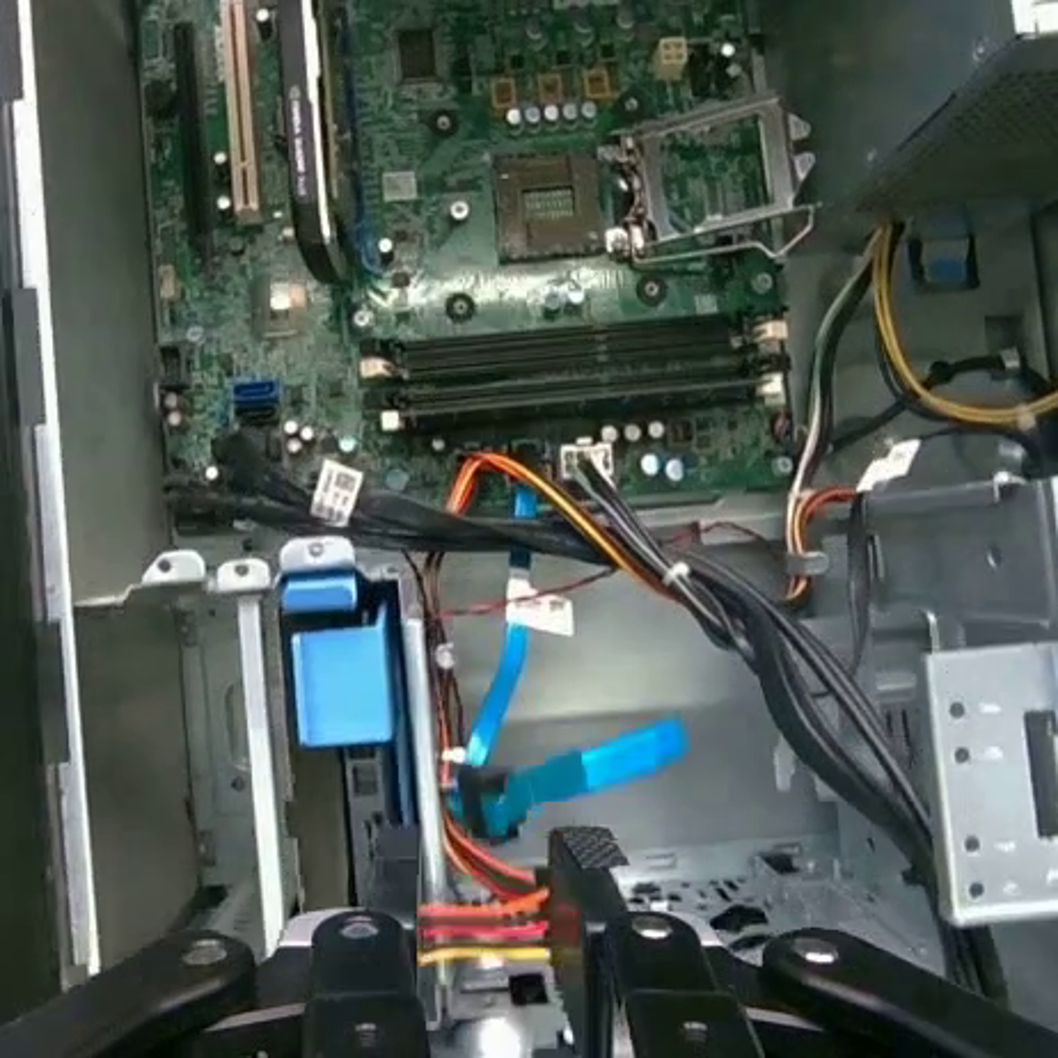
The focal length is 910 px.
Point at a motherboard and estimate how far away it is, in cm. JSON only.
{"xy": [472, 200], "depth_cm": 35.8}
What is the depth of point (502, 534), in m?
0.29
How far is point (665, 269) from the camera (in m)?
0.35
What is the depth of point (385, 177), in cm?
36.0
